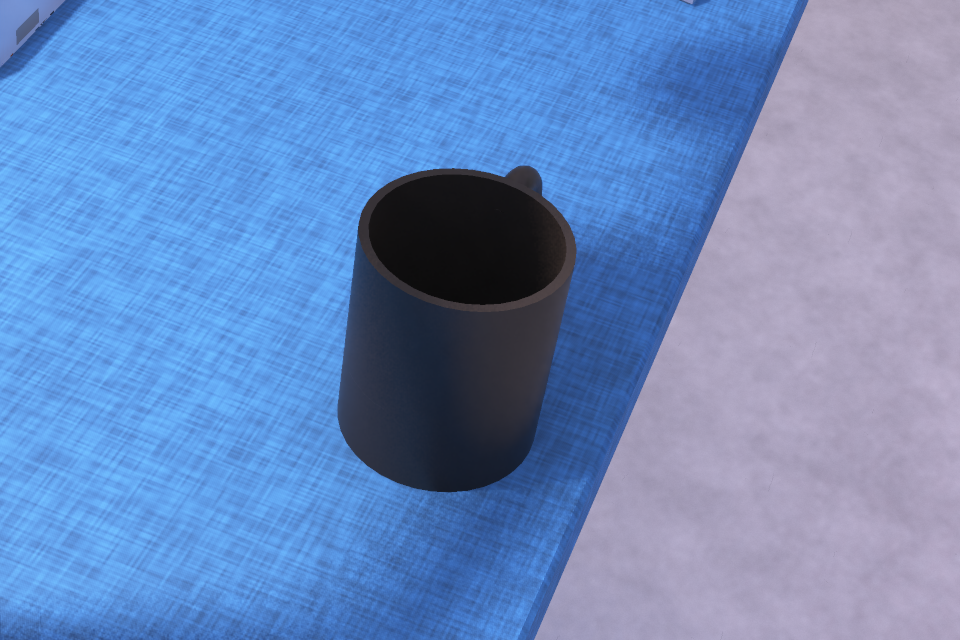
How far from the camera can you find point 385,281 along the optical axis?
0.484m

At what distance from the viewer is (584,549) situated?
132.9 centimetres

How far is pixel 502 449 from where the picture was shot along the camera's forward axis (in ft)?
1.726

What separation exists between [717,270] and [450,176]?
1104 mm

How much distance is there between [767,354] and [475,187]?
1.034 metres

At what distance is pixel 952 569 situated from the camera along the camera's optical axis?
1367 millimetres

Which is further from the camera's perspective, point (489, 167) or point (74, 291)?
point (489, 167)

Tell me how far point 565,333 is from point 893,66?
1.416 meters

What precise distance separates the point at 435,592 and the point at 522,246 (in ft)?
0.366

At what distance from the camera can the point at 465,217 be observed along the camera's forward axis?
53.5 cm

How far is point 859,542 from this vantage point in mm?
1374

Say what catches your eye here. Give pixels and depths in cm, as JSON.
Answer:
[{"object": "mug", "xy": [441, 358], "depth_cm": 49.1}]

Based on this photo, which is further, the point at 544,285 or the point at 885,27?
the point at 885,27

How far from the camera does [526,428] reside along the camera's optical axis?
20.88 inches

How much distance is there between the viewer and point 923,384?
1.525 metres

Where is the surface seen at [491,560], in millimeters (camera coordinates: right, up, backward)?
(3, -73, -513)

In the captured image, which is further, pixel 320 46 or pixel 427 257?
pixel 320 46

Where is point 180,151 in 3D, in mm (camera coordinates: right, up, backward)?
(-112, 63, -636)
